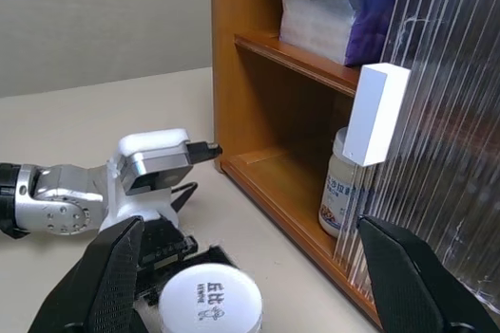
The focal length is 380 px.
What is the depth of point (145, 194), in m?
0.258
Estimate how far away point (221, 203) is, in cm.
41.2
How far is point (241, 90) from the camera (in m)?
0.404
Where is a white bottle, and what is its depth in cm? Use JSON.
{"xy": [210, 303], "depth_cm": 19.1}
